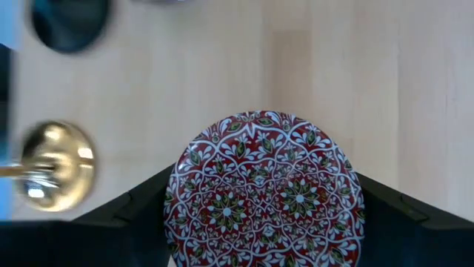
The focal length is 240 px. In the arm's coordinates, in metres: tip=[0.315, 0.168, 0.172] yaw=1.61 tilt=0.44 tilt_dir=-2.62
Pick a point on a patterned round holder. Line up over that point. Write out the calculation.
Patterned round holder: at (267, 188)
Going straight down, the gripper lands at: (259, 173)
Offset right in the picture ≈ 0.007 m
Offset up in the picture ≈ 0.000 m
Picture right, in the arm's axes = (cos(yaw), sin(yaw)) = (cos(1.61), sin(1.61)) = (-0.039, 0.999)
Picture up, in the arm's axes = (-sin(yaw), cos(yaw)) = (-0.999, -0.039)
Move = offset right · picture right + offset up · picture up = 0.007 · (-0.039, 0.999) + 0.000 · (-0.999, -0.039) = (0.000, 0.007) m
Target = tip + move = (0.315, 0.168) + (0.000, 0.007) = (0.315, 0.175) m
Length of the move = √(0.000² + 0.007²) = 0.007 m
Lined up already (within 0.02 m)? 0.007 < 0.02, so yes
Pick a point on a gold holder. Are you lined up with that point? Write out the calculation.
Gold holder: at (55, 160)
Going straight down, the gripper lands at: (259, 173)
Offset right in the picture ≈ -0.147 m
Offset up in the picture ≈ 0.000 m
Picture right, in the arm's axes = (cos(yaw), sin(yaw)) = (cos(1.61), sin(1.61)) = (-0.039, 0.999)
Picture up, in the arm's axes = (-sin(yaw), cos(yaw)) = (-0.999, -0.039)
Move = offset right · picture right + offset up · picture up = -0.147 · (-0.039, 0.999) + 0.000 · (-0.999, -0.039) = (0.006, -0.147) m
Target = tip + move = (0.315, 0.168) + (0.006, -0.147) = (0.321, 0.021) m
Length of the move = √(0.006² + (-0.147)²) = 0.147 m
Lined up (within 0.02 m)? 0.147 ≥ 0.02, so no
